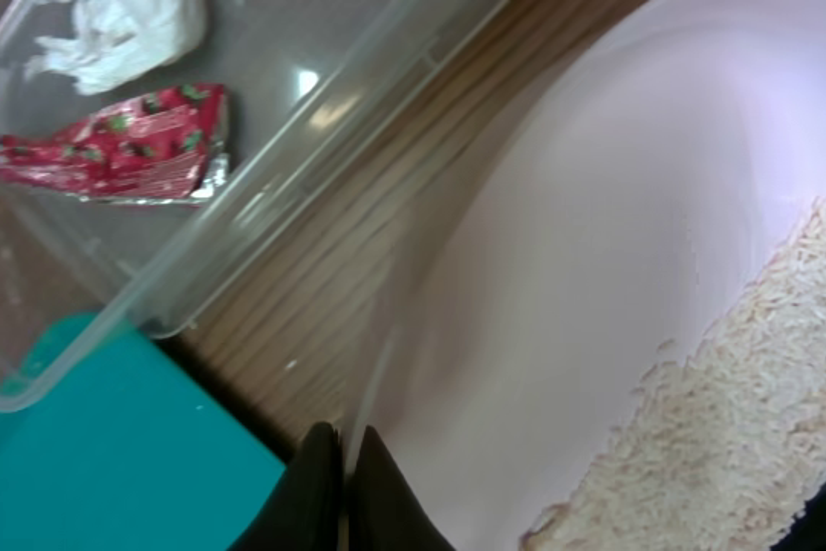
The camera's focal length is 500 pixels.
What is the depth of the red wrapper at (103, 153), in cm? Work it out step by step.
Real span ≈ 4.4 cm
Edges: (92, 114), (117, 201)
Span in pixels = sqrt((117 - 92)^2 + (201 - 114)^2) = 91 px
Depth = focal length * real span / span in pixels = 500 * 4.4 / 91 = 24.2 cm
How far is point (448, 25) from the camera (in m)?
0.219
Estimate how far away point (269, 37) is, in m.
0.235
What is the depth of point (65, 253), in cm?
27.2
